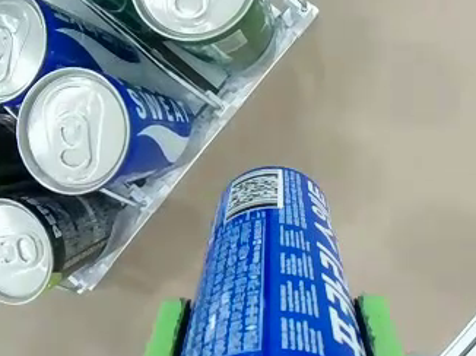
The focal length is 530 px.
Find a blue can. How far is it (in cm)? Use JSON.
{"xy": [272, 308], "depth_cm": 11.7}
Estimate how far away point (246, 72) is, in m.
0.323
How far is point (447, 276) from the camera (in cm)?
33.9
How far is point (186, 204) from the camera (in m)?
0.347
